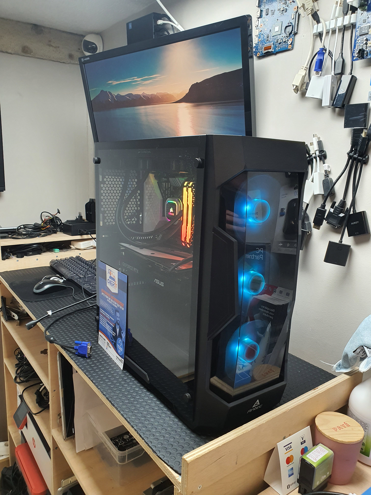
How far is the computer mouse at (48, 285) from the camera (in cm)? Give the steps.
Endpoints: (34, 293), (67, 285)
Actual size ≈ 11.7 cm
Apparent size = √((67 − 34)² + (293 − 285)²) = 34 px
Focal length ≈ 370 px
Depth = focal length × actual size ÷ apparent size = 370 × 11.7 ÷ 34 = 127.3 cm
